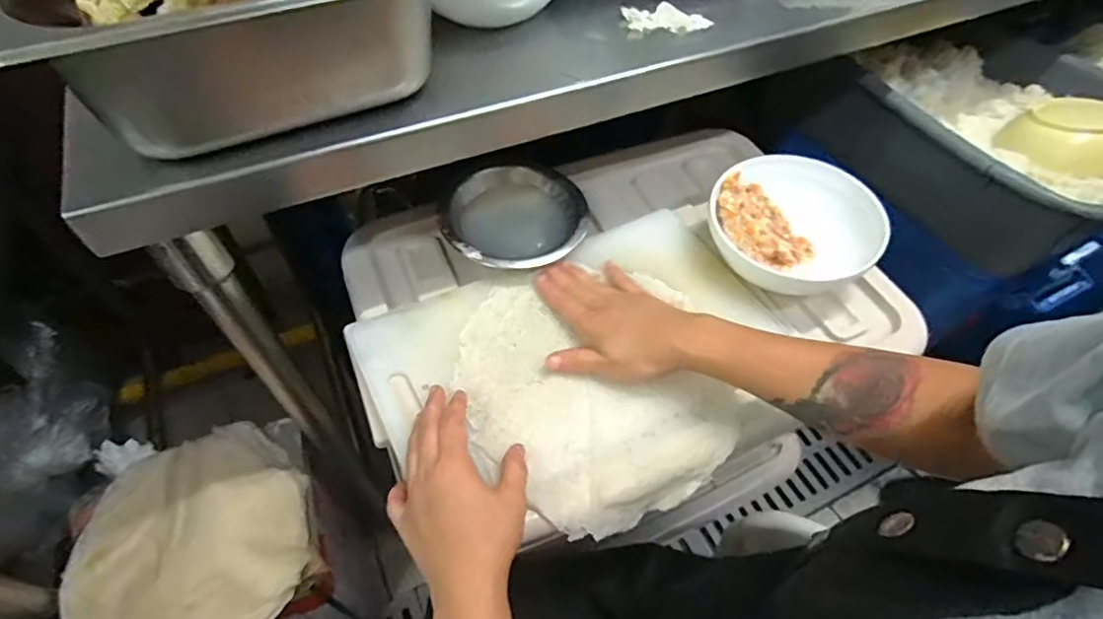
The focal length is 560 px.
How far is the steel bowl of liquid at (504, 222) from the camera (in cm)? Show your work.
Edge pixels: (438, 216), (588, 216)
Actual size: about 15.6 cm
Apparent size = 588 - 438 = 150 px
Distance from the camera = focal length * actual size / apparent size = 560 * 15.6 / 150 = 58.2 cm
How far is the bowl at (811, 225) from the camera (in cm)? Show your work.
Edge pixels: (708, 224), (890, 224)
Actual size: about 18.7 cm
Apparent size = 890 - 708 = 182 px
Distance from the camera = focal length * actual size / apparent size = 560 * 18.7 / 182 = 57.5 cm
